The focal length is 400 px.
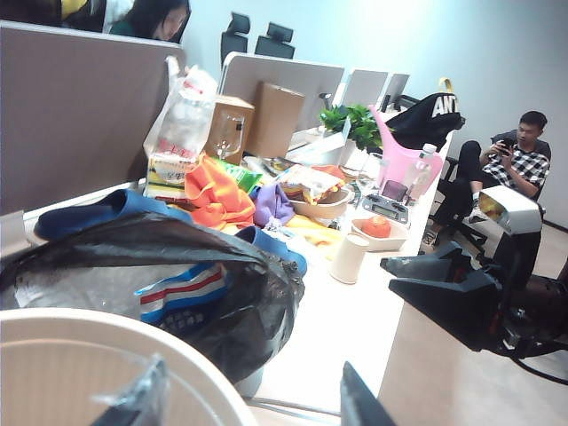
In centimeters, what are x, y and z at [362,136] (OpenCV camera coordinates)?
(27.2, -29.9, 154.2)

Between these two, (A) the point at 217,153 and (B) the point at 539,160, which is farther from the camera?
(B) the point at 539,160

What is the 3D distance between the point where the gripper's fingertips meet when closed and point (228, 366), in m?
0.34

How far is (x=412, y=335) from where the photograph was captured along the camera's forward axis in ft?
7.03

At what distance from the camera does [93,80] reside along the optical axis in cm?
74.6

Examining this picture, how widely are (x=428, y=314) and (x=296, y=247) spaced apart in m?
0.60

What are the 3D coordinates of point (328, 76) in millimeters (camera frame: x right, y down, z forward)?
(187, -690, 2022)

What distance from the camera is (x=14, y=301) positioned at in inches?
16.13

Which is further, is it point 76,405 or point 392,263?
point 392,263

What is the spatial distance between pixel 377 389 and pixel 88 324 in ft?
1.69

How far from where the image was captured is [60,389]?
0.912 feet

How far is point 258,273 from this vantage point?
39.2 cm

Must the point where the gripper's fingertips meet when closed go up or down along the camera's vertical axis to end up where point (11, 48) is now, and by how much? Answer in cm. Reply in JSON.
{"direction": "up", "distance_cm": 28.0}

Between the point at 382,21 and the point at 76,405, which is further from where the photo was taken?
the point at 382,21

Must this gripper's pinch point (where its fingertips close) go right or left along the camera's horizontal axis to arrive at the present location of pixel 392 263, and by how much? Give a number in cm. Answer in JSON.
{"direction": "right", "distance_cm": 10.7}

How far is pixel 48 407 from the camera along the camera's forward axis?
0.28 meters

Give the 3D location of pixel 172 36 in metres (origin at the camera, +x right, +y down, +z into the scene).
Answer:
(-0.567, -0.847, 1.931)

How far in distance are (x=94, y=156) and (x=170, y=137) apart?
17.0 centimetres

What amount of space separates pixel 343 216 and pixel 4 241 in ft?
2.51

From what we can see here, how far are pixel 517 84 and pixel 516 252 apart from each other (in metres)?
4.59

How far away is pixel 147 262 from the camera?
0.39 metres

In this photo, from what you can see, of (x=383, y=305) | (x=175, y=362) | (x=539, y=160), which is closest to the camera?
(x=175, y=362)

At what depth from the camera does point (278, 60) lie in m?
1.43

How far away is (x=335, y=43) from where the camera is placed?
4.57m

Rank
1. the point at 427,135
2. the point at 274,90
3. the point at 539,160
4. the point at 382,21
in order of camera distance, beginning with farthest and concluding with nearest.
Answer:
the point at 382,21 > the point at 539,160 > the point at 427,135 > the point at 274,90

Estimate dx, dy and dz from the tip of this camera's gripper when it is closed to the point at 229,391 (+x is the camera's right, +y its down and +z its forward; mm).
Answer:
(-30, 74, 161)

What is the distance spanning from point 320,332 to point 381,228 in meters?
0.44
